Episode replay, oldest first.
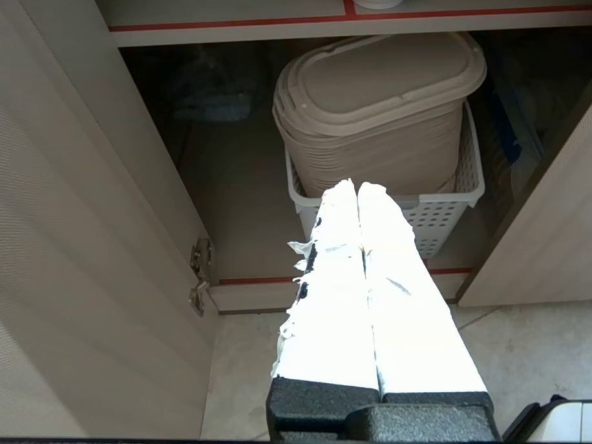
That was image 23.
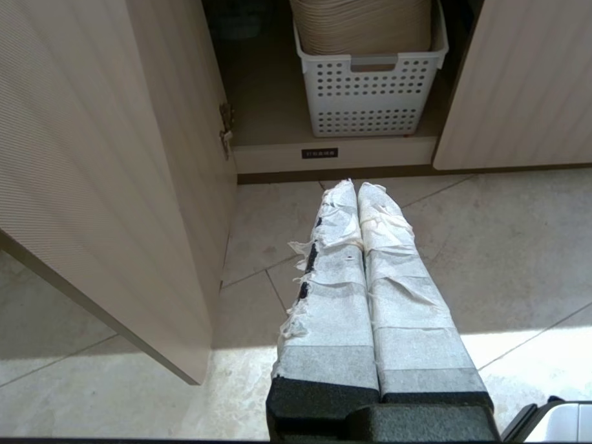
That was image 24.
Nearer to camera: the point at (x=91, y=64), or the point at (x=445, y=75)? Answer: the point at (x=91, y=64)
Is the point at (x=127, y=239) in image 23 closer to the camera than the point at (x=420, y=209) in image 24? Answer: yes
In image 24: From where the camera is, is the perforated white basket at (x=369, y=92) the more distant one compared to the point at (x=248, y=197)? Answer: no
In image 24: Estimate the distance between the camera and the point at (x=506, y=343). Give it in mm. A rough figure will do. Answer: 704mm
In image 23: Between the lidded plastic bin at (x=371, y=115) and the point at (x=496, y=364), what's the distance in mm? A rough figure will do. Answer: 493mm
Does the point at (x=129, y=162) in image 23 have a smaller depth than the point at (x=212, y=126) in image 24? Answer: yes
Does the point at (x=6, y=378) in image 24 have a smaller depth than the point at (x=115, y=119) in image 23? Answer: no
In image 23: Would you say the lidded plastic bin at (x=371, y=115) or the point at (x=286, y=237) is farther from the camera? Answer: the point at (x=286, y=237)
